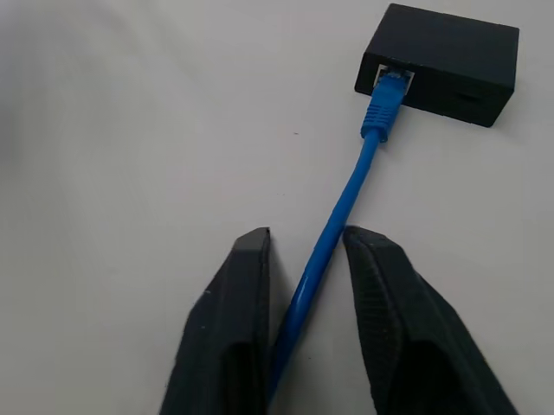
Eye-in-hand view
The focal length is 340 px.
The z-distance from the camera to pixel (224, 281) is 70 mm.
Judging by eye, pixel (505, 127) is 132 mm from the camera.
Seen from the camera, pixel (395, 29) lies at a depth of 130 mm.
Measured from the camera, pixel (417, 79) sits behind pixel (261, 270) by 51 mm.
Pixel (274, 215) sits 109 mm from the camera.
Relative to the camera, pixel (279, 242) sits at a depth of 104 mm.
